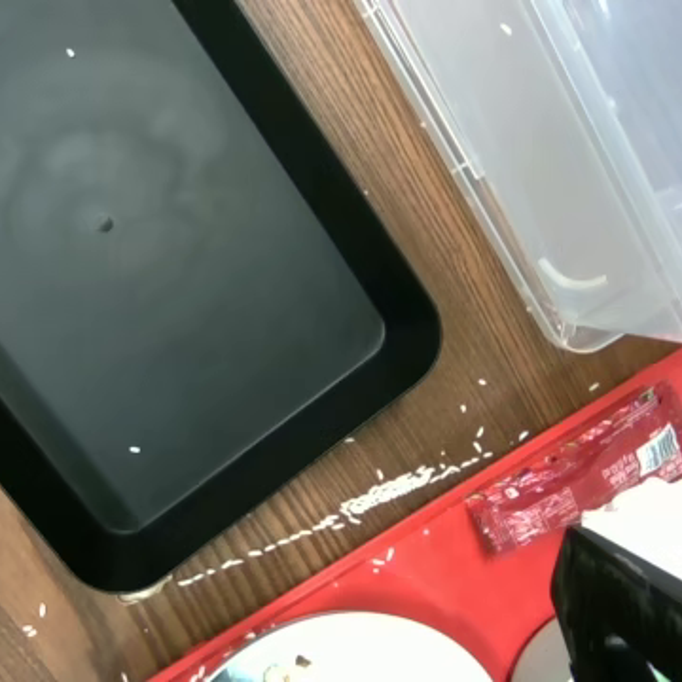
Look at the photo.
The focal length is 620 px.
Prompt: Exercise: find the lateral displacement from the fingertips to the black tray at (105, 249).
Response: 7.1 cm to the left

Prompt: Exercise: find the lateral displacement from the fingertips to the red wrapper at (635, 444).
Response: 19.6 cm to the right

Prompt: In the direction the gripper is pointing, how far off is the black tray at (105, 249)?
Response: 20.0 cm

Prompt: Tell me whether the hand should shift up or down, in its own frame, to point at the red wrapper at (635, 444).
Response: down

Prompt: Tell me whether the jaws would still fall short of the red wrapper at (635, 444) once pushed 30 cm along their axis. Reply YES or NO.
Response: NO

